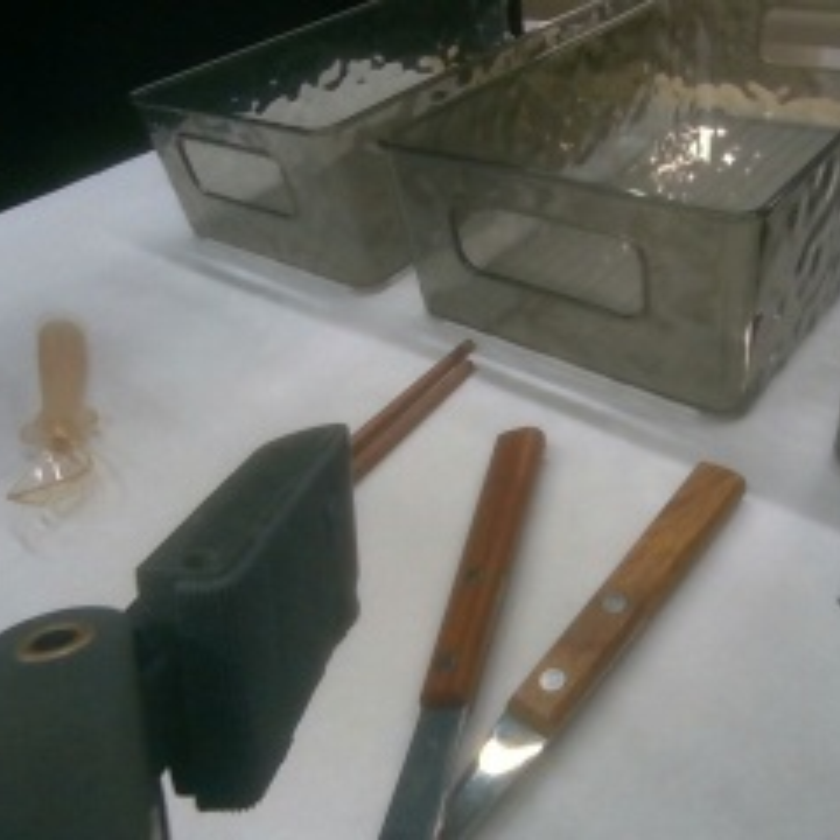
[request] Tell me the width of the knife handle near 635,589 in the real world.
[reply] Probably around 1.5 cm.
